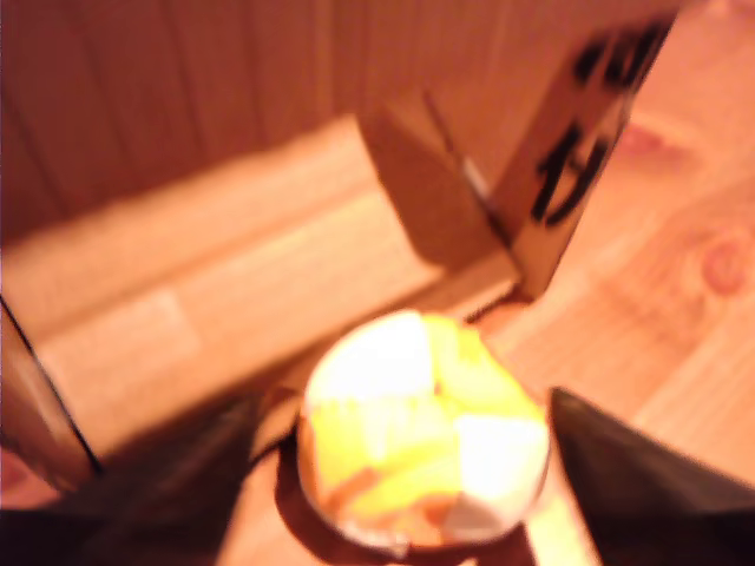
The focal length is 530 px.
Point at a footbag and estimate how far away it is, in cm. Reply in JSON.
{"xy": [424, 430], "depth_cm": 10.6}
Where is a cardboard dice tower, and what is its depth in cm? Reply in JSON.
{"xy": [566, 131], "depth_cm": 14.5}
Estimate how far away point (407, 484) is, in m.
0.10
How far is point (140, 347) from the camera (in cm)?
13.6
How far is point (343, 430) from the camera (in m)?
0.11
